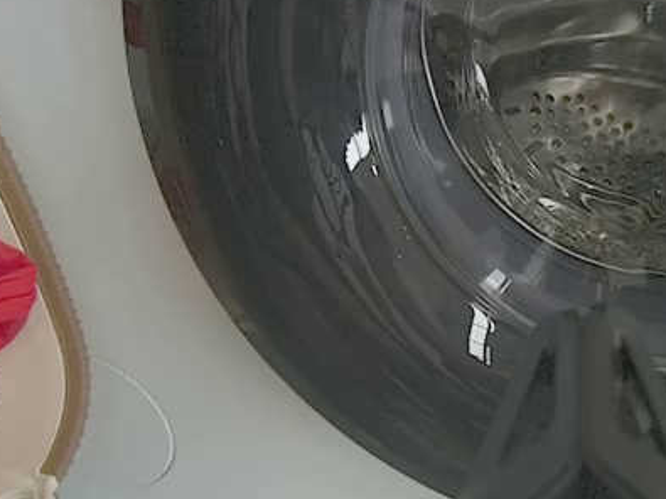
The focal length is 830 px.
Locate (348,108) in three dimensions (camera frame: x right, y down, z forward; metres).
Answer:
(0.007, -0.064, 0.390)

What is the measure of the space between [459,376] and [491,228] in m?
0.075

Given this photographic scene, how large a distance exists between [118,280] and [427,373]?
0.181 m

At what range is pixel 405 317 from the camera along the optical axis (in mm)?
416

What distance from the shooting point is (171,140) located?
397 mm

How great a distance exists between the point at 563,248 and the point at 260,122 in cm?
15.4

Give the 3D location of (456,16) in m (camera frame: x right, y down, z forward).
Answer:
(0.053, -0.105, 0.370)

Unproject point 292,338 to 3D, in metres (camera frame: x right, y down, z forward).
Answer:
(-0.017, 0.042, 0.424)

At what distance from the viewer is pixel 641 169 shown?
369 mm

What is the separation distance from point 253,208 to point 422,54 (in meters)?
0.103

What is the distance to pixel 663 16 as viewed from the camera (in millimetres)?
334

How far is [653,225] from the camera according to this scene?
1.237ft

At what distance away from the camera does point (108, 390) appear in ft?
1.804

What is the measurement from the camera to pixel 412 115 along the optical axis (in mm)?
402

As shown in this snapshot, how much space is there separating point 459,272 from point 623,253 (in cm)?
8.3

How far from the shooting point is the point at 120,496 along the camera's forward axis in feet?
1.963

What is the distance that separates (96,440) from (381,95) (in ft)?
0.998

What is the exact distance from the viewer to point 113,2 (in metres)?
0.415
